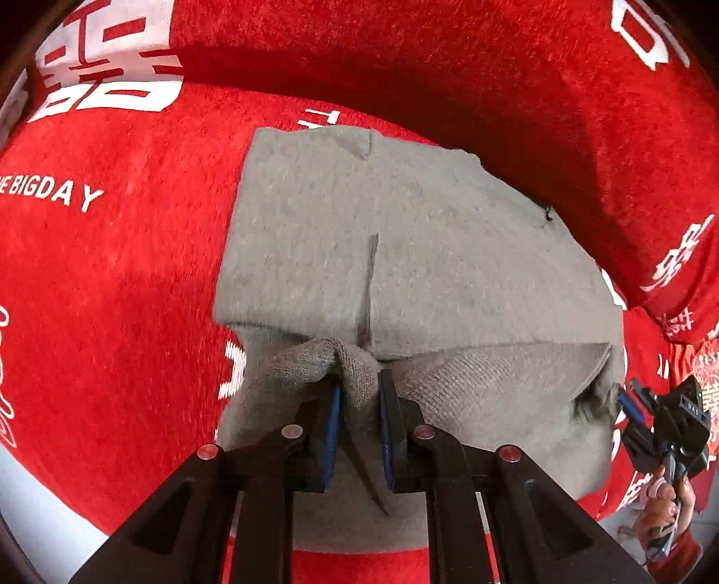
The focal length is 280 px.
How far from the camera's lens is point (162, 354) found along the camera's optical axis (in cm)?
14.6

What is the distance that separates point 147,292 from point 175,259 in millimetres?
32

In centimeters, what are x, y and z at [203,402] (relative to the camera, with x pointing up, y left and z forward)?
(-6.1, 9.8, 14.5)

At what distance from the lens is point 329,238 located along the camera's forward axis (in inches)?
6.76

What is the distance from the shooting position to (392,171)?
206mm

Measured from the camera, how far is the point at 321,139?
0.658ft

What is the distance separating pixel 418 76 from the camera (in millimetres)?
179

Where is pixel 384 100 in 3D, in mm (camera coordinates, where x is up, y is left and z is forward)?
(198, -23, 215)

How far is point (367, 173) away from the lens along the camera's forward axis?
19.8 cm

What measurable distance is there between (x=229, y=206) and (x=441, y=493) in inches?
8.11

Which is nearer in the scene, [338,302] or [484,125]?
[338,302]

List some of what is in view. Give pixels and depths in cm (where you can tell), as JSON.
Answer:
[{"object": "small grey knit garment", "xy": [404, 251], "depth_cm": 18.7}, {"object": "red plush blanket", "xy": [112, 278]}]

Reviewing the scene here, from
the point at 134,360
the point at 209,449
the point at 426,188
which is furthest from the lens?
the point at 426,188

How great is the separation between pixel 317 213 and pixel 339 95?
6.12 inches

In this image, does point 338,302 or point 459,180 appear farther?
point 459,180

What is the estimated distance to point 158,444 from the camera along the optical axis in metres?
0.14

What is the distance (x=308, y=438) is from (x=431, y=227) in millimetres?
174

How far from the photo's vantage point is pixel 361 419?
4.42 inches
